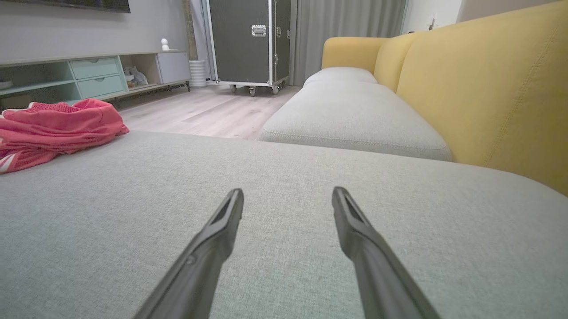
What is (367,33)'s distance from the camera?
2.99m

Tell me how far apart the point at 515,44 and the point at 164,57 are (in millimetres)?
2866

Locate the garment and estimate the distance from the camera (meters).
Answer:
(53, 128), 0.364 meters

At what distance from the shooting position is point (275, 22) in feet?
7.54

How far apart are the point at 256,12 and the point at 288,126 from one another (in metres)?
2.22

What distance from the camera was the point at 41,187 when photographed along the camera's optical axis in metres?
0.30

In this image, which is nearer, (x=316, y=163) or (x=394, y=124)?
(x=316, y=163)

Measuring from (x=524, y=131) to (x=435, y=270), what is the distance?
19.40 inches

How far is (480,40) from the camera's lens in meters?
0.57

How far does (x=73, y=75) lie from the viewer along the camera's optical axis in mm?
1594

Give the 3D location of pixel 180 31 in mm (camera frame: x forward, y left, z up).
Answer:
(2960, 1439, 2027)

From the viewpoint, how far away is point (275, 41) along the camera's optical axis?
2422 mm

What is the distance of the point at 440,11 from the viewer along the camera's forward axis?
5.271 ft

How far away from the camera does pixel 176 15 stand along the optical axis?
2.85 metres

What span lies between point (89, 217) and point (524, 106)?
30.44 inches

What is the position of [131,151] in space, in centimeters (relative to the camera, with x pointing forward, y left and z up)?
(39.6, 28.1, 4.8)

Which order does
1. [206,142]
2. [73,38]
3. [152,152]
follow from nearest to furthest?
[152,152] → [206,142] → [73,38]

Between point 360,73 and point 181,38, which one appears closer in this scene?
point 360,73
